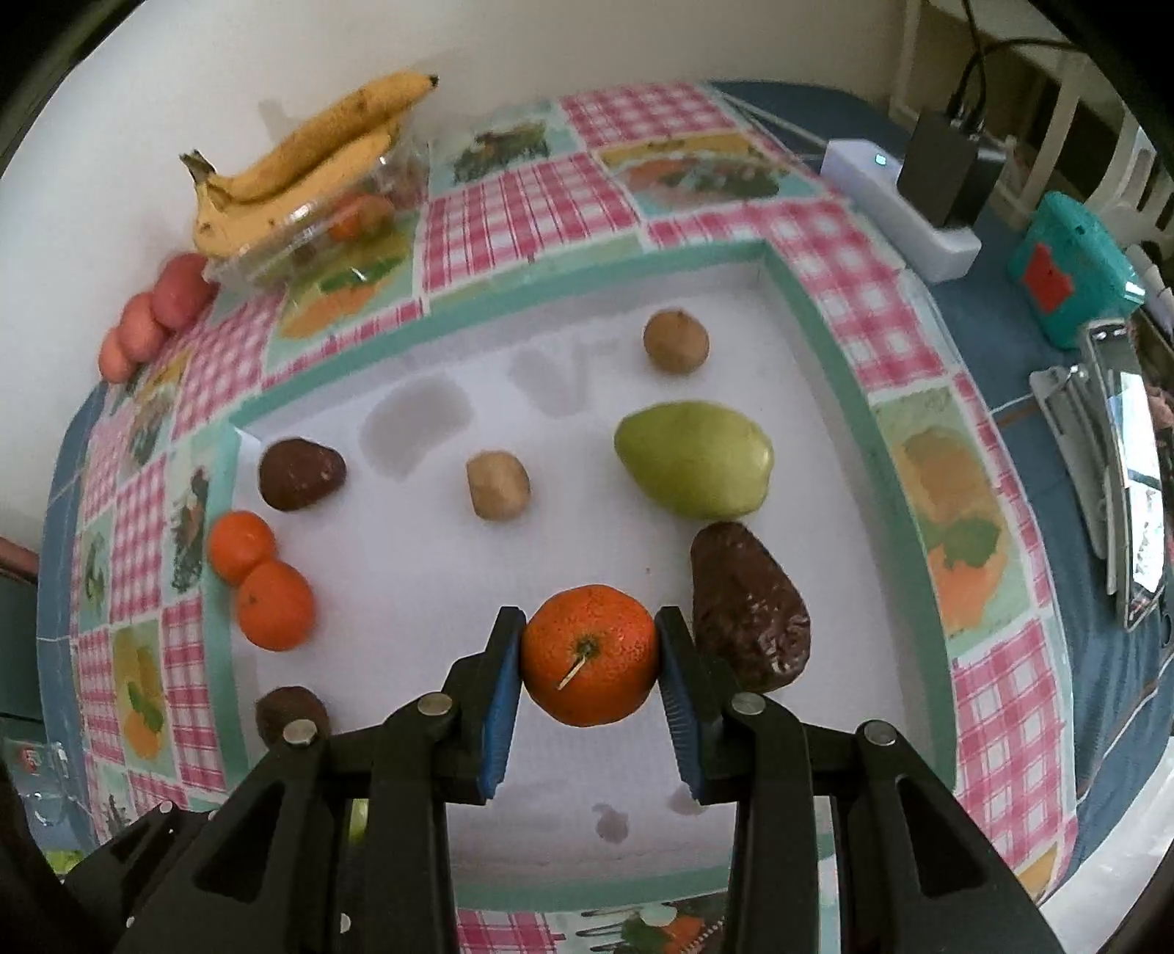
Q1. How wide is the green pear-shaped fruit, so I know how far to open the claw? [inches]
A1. 1.9 inches

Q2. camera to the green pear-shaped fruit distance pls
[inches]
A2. 5.1 inches

